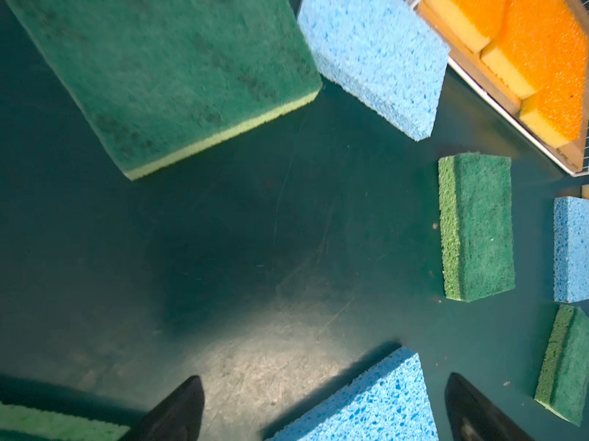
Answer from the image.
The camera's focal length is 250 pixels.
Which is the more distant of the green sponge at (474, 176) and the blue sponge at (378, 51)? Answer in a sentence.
The green sponge, it's more distant.

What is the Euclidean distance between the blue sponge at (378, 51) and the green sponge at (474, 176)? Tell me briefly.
About 11.6 cm, straight-line.

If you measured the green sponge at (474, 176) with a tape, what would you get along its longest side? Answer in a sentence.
I'd say 11.2 cm.

